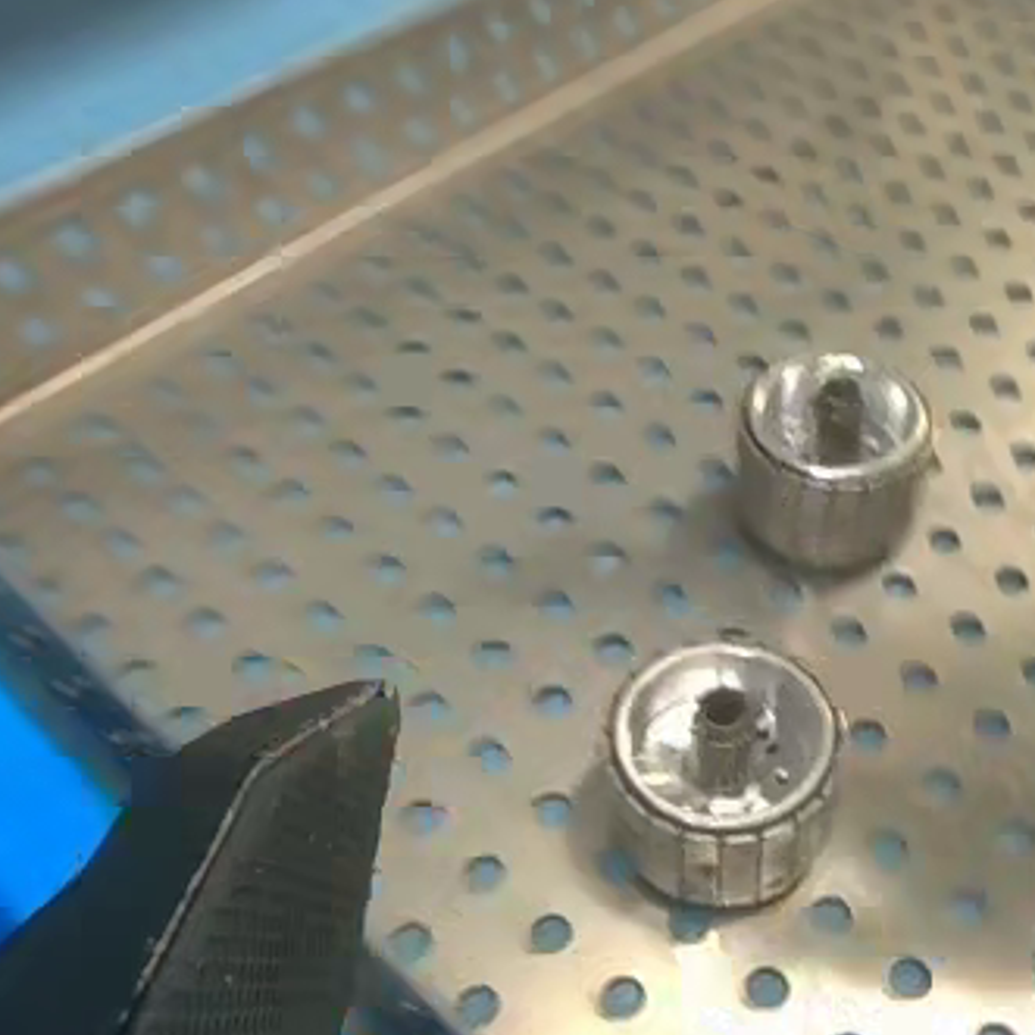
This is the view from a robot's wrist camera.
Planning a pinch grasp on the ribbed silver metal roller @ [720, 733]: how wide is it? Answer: 32 millimetres
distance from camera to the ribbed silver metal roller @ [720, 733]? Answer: 176 millimetres
